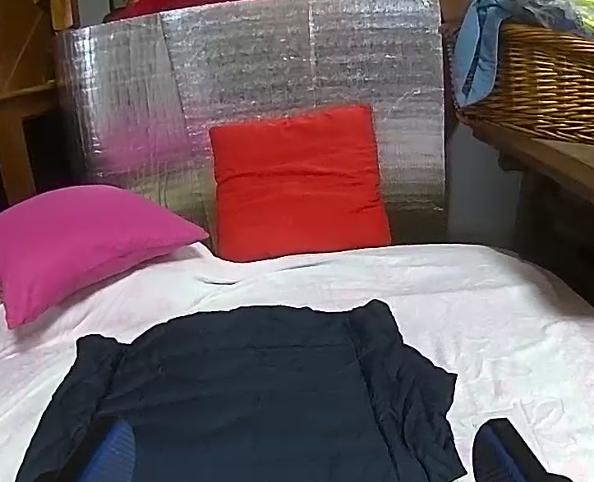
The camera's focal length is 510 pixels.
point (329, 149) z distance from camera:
124.0 cm
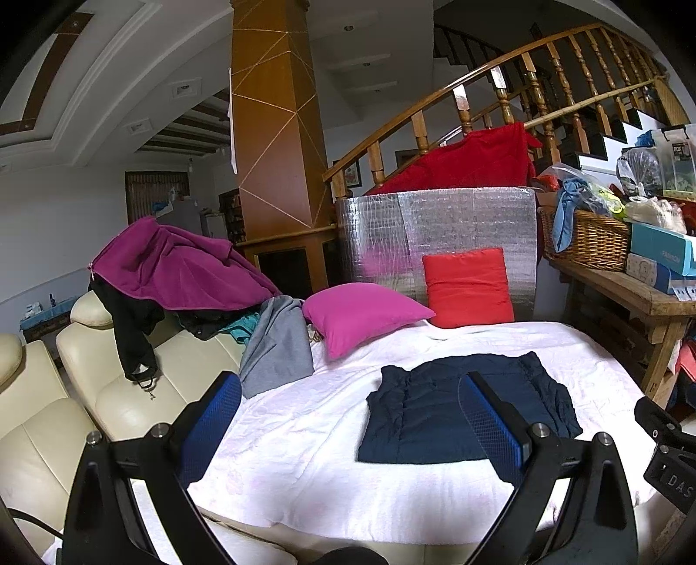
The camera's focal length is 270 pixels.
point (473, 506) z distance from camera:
32.8 cm
